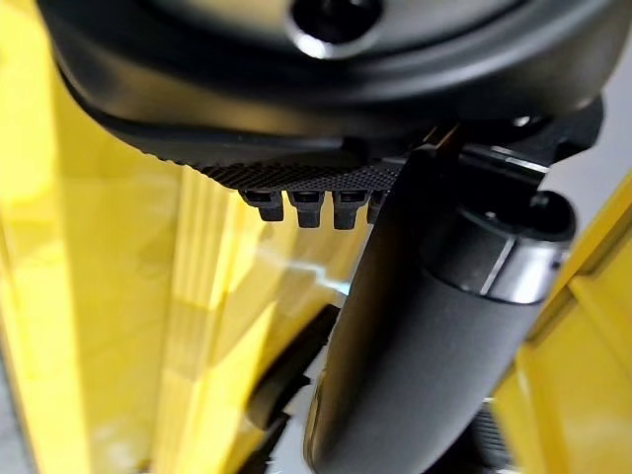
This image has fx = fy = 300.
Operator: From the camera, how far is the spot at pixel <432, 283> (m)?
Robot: About 0.058 metres from the camera.
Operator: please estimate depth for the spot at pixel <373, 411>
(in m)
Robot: Roughly 0.074 metres.
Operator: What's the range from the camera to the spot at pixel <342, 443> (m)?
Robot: 0.084 metres or so.
